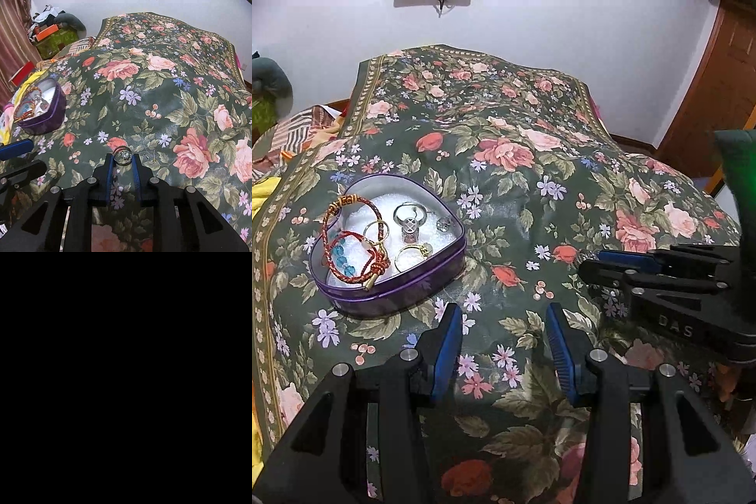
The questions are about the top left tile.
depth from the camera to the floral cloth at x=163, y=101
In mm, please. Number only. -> 139
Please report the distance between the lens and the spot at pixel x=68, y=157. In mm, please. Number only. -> 127
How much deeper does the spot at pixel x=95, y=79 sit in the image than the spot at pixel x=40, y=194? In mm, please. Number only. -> 71
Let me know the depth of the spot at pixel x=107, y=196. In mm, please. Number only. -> 68
